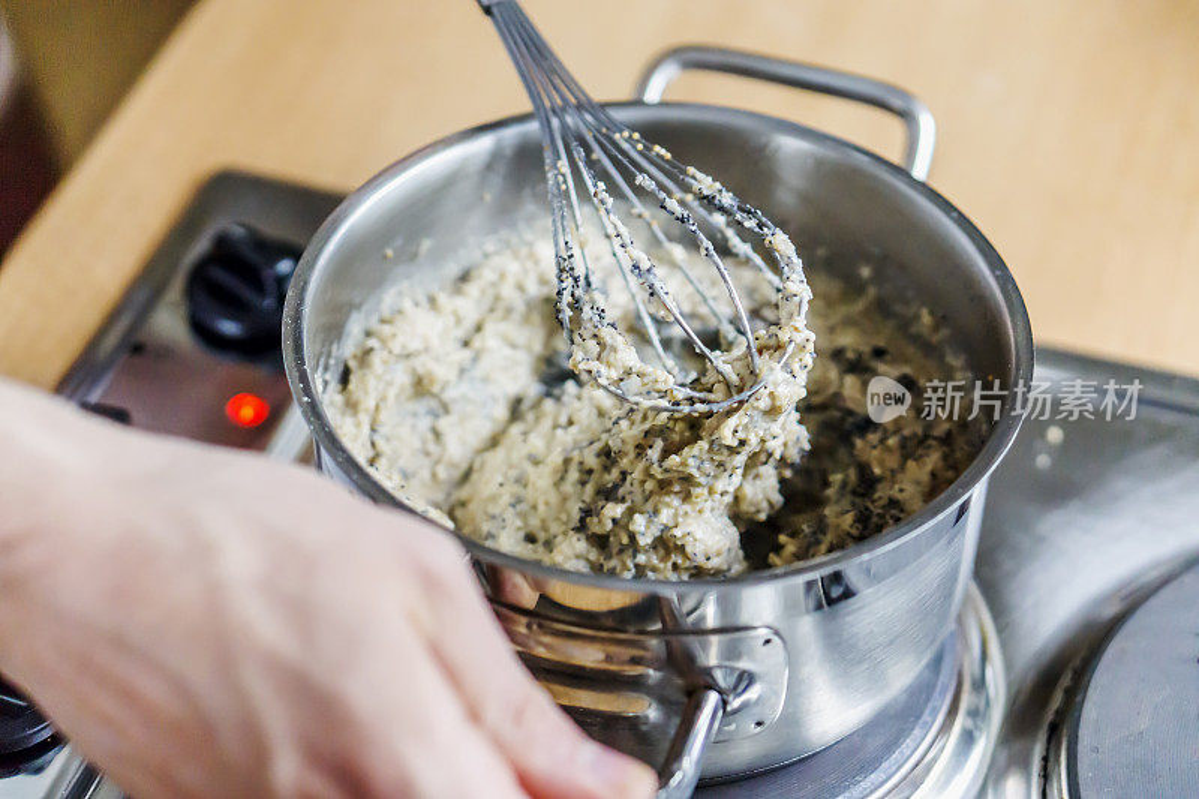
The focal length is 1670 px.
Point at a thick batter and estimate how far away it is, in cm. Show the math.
Location: (637, 465)
Edges: (327, 398), (965, 460)
Span in the image = √((965 - 327)² + (460 - 398)²) = 641 px
Actual span ≈ 18.1 cm
Depth = focal length × actual span / span in the image = 1670 × 18.1 / 641 = 47.2 cm
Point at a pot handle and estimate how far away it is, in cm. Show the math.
Location: (802, 80)
Edges: (658, 56), (934, 125)
Span in the image = √((934 - 658)² + (125 - 56)²) = 284 px
Actual span ≈ 8.7 cm
Depth = focal length × actual span / span in the image = 1670 × 8.7 / 284 = 51.2 cm
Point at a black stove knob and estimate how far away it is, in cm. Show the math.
Location: (242, 293)
Edges: (231, 356), (252, 228)
Span in the image = √((252 - 231)² + (356 - 228)²) = 130 px
Actual span ≈ 4.3 cm
Depth = focal length × actual span / span in the image = 1670 × 4.3 / 130 = 55.2 cm
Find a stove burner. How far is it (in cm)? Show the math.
Location: (908, 733)
Edges: (696, 796), (1001, 676)
Span in the image = √((1001 - 696)² + (796 - 676)²) = 328 px
Actual span ≈ 9.1 cm
Depth = focal length × actual span / span in the image = 1670 × 9.1 / 328 = 46.3 cm
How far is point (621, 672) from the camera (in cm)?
39.3
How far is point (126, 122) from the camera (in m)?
0.629
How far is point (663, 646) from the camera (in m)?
0.382
